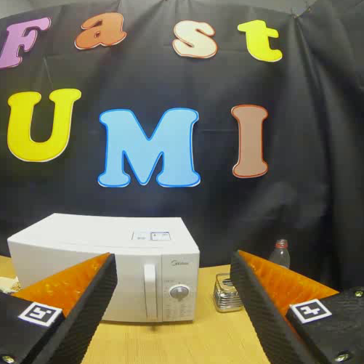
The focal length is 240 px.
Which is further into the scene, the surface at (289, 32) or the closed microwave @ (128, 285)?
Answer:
The surface at (289, 32).
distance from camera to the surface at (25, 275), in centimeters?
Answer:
38.4 cm.
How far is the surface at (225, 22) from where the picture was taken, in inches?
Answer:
30.5 in.
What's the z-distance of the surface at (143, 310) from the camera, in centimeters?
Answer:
43.0 cm.
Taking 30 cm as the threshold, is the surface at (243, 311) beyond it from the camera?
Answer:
Yes.
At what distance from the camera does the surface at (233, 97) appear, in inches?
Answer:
31.1 in.
